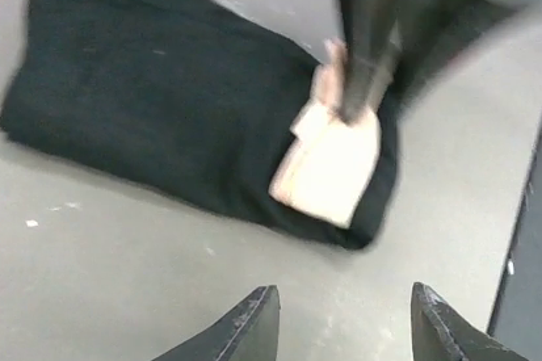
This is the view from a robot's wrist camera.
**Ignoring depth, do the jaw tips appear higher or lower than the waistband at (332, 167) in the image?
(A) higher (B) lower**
(B)

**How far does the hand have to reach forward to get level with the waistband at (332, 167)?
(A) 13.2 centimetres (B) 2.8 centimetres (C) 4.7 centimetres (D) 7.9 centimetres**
(D)

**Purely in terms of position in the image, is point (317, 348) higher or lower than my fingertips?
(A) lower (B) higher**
(A)

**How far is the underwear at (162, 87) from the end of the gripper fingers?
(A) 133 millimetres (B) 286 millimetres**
(A)

